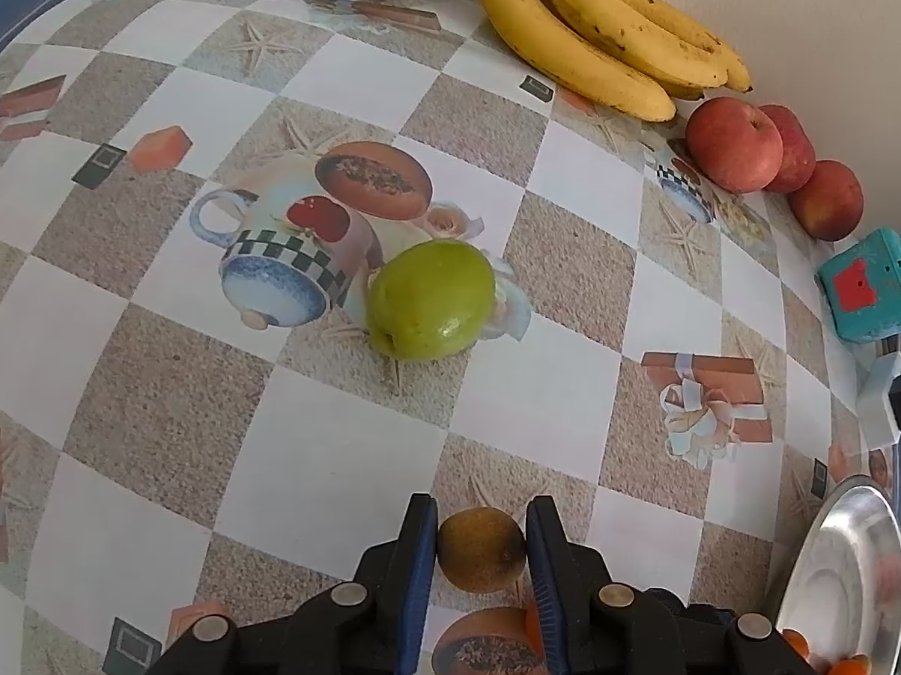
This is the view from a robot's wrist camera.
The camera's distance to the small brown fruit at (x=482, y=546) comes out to 111 millimeters.
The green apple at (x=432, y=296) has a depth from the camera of 140 millimeters.
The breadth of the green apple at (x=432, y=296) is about 43 millimeters.
